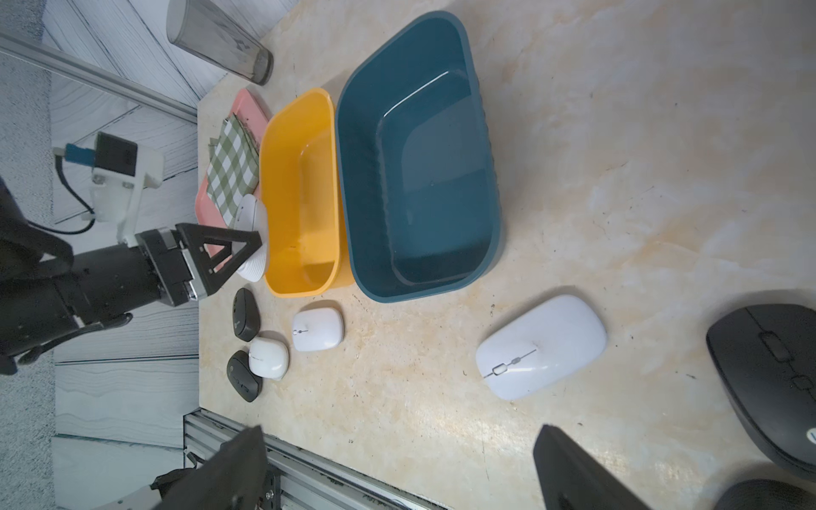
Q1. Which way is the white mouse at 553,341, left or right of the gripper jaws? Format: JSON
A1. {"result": "right"}

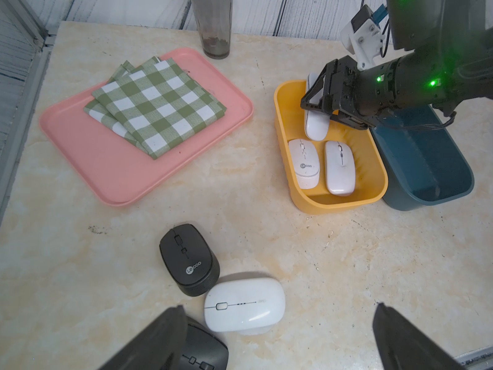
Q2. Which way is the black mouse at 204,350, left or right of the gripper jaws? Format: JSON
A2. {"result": "left"}

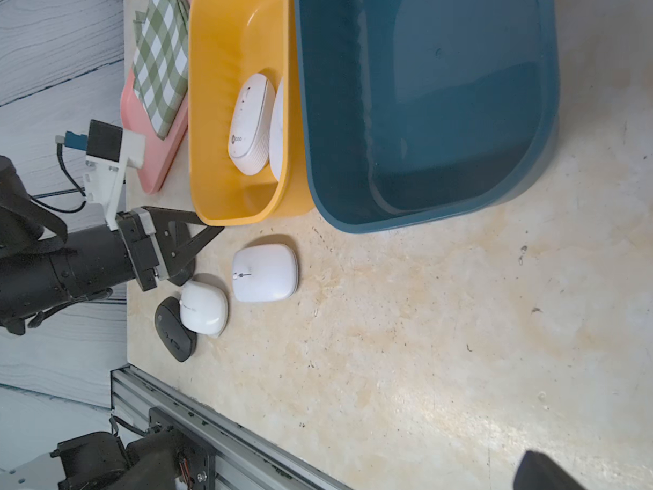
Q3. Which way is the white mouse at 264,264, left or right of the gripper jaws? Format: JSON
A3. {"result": "left"}

